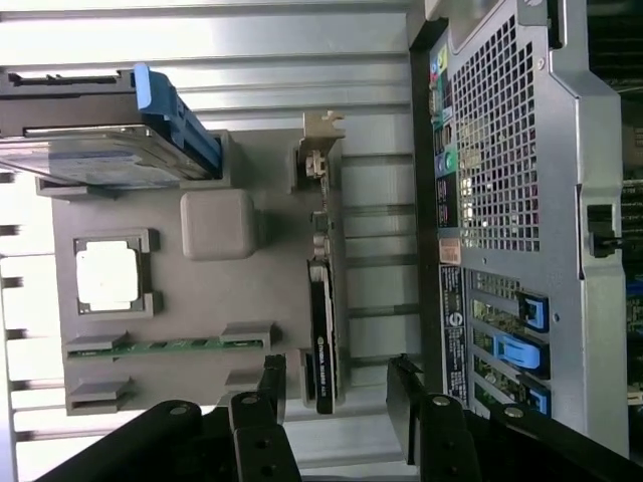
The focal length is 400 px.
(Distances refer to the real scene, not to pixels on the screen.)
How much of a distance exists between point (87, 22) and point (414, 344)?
356 mm

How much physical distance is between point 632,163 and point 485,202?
0.169 m

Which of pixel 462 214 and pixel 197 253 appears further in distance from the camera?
pixel 462 214

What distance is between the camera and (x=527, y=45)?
6.75 inches

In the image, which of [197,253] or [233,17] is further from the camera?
[233,17]

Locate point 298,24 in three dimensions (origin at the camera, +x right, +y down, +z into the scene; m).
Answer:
(-0.017, -0.172, 0.306)

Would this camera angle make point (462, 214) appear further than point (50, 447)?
No

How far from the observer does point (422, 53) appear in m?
0.292

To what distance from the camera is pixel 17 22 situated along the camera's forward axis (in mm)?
296

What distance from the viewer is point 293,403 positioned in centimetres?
31.8

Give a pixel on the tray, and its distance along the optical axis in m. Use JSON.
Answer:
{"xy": [272, 290], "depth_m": 0.308}

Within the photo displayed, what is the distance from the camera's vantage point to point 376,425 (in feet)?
1.049

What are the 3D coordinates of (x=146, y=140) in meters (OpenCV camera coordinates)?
(-0.074, -0.045, 0.167)

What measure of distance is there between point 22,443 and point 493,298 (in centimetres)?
36.6

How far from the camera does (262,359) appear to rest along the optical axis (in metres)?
0.302

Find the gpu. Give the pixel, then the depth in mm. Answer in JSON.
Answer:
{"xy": [324, 301], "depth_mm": 230}

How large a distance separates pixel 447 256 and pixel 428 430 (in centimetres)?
20.6

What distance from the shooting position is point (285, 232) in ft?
1.009

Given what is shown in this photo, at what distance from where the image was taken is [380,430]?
12.60 inches
